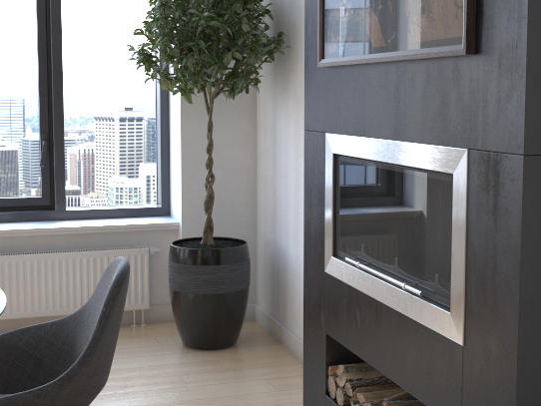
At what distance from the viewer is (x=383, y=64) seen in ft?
8.83

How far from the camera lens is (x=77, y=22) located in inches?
207

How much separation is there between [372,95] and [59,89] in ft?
9.34

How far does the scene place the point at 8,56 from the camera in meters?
5.17

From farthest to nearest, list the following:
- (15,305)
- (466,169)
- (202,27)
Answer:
(15,305) > (202,27) > (466,169)

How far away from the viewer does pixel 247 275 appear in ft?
15.4

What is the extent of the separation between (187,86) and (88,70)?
109 cm

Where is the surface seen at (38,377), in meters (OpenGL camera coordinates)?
(-0.68, -0.51, -2.62)

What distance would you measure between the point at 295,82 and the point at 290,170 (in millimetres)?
458

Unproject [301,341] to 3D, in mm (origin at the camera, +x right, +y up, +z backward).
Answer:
(160, -701, -4494)

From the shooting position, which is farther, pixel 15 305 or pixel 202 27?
pixel 15 305

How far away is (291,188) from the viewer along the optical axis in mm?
4592

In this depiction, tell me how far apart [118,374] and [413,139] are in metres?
2.33

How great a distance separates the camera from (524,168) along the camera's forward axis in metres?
1.99

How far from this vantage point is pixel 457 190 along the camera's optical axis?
7.47 ft

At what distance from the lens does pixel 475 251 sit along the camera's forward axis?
2.21 m

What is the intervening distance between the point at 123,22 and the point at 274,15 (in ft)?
3.54

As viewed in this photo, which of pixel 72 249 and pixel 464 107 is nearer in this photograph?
pixel 464 107

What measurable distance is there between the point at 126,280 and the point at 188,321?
7.72ft

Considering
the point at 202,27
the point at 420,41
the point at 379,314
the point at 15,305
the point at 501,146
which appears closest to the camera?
the point at 501,146

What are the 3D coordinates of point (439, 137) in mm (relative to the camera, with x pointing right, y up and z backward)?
(455, 177, -2368)

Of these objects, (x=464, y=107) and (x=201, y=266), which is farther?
(x=201, y=266)

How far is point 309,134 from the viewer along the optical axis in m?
3.35
